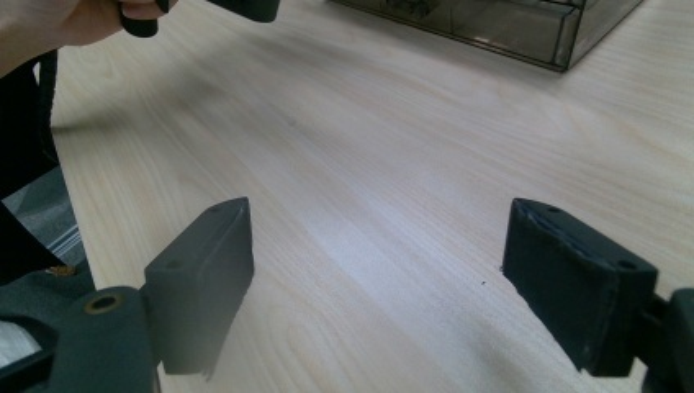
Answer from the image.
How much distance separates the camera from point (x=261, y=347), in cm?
~15.3cm.
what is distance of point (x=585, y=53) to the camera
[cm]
~20.4cm.
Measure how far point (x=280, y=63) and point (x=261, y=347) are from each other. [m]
~0.221m.
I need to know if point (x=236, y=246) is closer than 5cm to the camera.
No.
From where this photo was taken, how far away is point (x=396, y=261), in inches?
~6.3in.
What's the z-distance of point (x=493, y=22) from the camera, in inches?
~8.4in.
